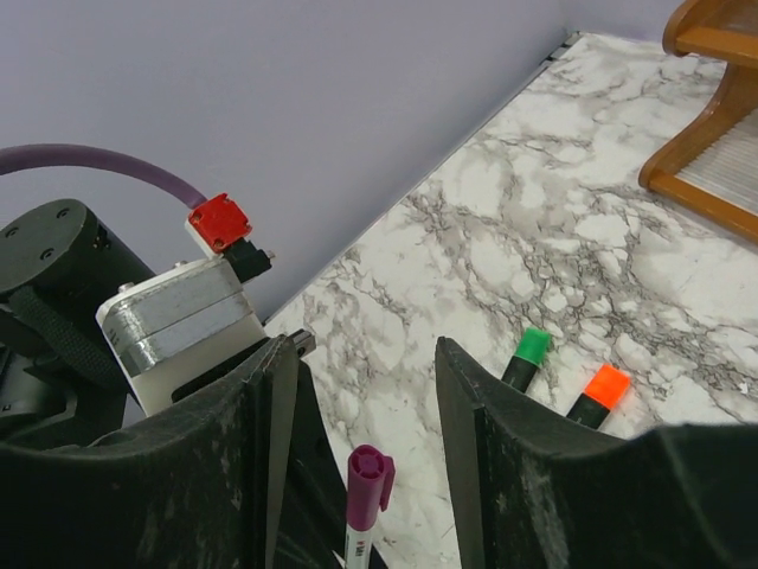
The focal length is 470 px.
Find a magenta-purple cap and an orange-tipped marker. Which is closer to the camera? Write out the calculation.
Magenta-purple cap: at (370, 468), depth ~ 14.3 cm
Orange-tipped marker: at (601, 396), depth ~ 40.2 cm
Compare the depths: 14.3 < 40.2
Answer: magenta-purple cap
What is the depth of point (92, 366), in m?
0.22
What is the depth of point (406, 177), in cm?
73.3
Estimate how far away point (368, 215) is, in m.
0.74
